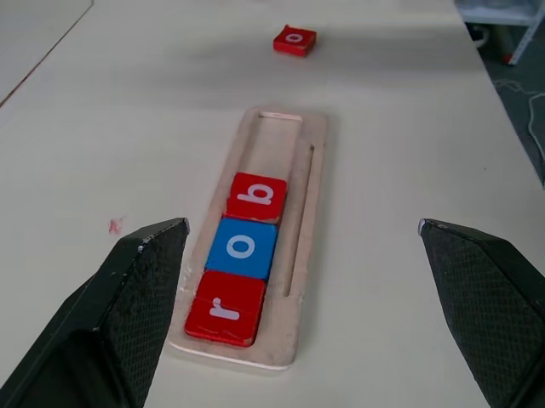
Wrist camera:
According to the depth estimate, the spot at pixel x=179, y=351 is 14.8 cm from the camera.
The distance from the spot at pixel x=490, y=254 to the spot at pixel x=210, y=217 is 14.3 cm.
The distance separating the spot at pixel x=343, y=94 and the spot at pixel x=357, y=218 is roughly 11.2 cm.
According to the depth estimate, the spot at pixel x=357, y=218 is 19.2 cm from the camera.
